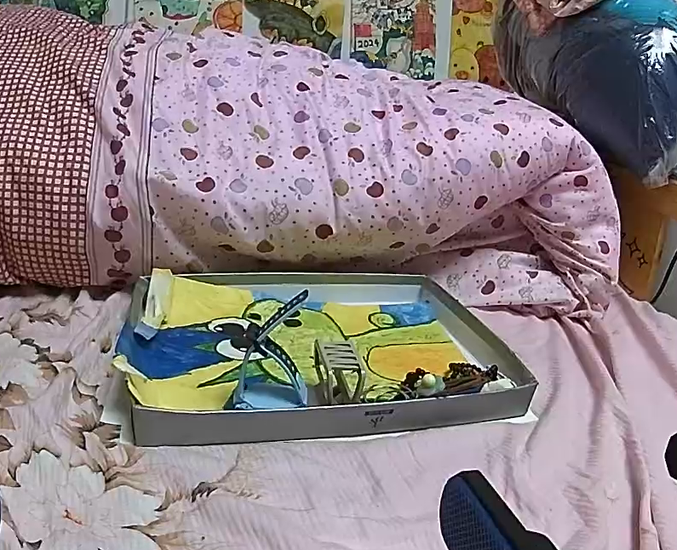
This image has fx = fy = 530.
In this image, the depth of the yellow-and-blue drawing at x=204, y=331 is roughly 20 in.
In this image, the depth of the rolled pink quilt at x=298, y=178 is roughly 22 in.
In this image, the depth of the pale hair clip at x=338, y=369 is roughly 15 in.
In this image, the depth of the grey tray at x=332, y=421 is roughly 15 in.
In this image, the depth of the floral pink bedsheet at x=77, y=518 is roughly 10 in.
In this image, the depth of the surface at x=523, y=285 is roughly 26 in.
